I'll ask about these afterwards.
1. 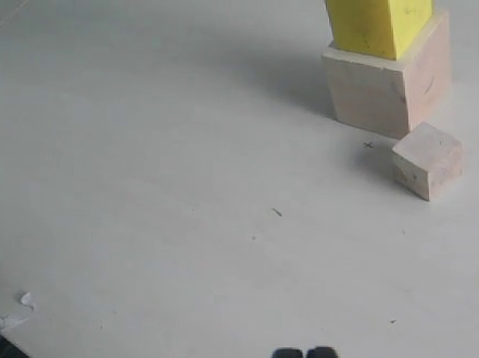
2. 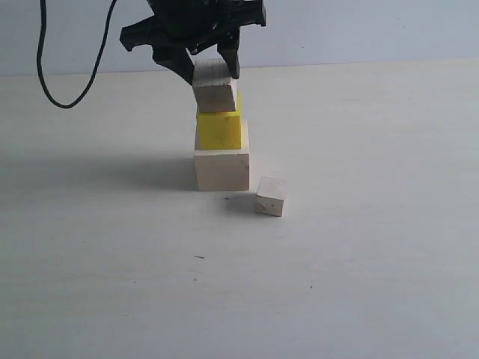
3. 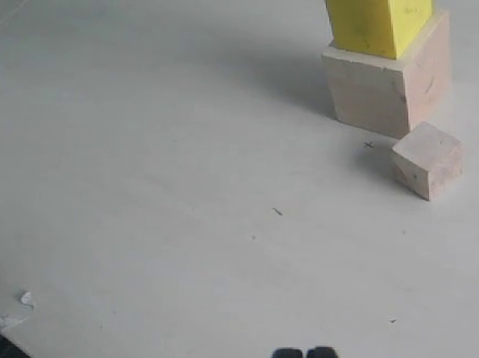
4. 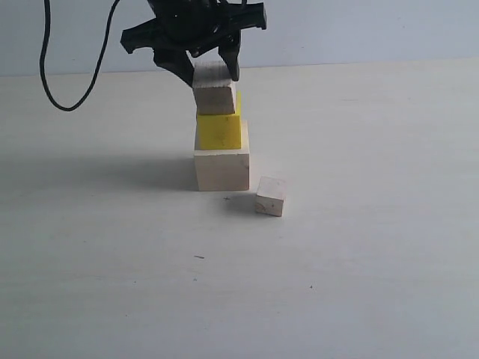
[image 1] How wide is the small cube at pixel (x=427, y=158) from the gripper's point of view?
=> That'd be about 5.5 cm.
